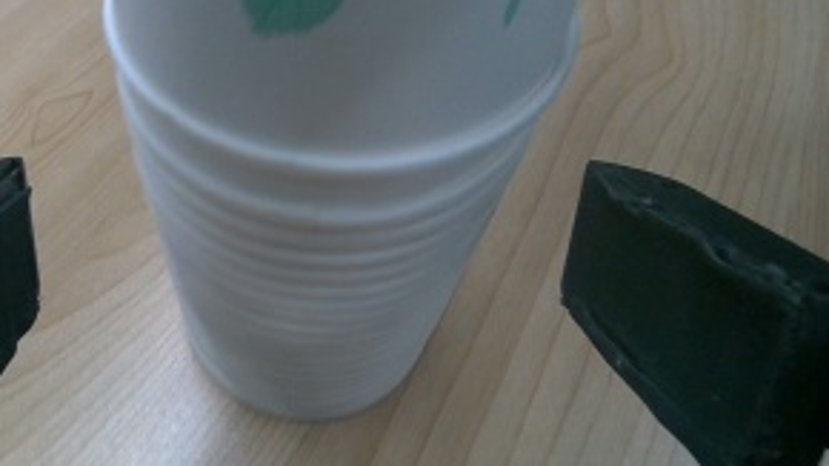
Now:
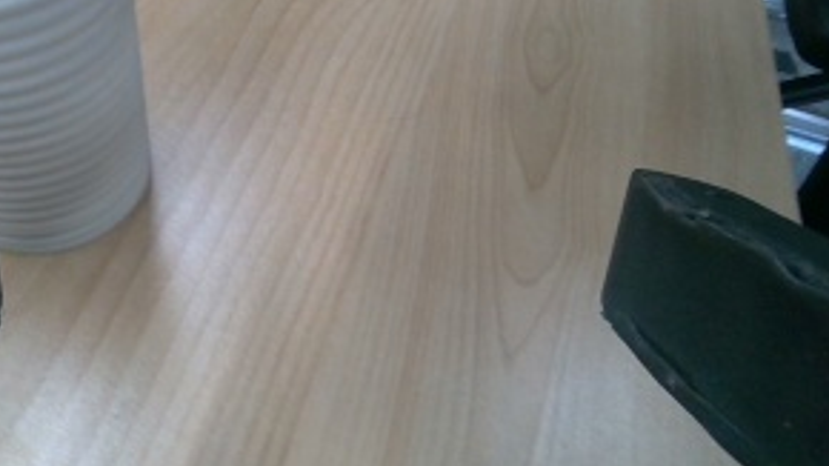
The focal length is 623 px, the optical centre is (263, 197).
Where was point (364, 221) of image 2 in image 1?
hidden
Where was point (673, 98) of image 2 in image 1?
out of view
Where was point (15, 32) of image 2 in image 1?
[400, 235]
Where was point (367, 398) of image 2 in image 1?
out of view
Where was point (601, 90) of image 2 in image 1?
out of view
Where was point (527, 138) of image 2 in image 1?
out of view
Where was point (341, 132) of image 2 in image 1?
hidden
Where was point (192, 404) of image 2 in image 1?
out of view
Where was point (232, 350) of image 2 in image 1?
out of view
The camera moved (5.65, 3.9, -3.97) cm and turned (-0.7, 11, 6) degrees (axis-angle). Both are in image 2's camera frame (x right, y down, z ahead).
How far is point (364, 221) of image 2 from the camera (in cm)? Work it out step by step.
Match in image 1: hidden, so can't triangulate
Estimated depth ≈ 22.2 cm
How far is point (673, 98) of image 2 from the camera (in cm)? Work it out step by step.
Match in image 1: out of view, so can't triangulate
Estimated depth ≈ 27.1 cm
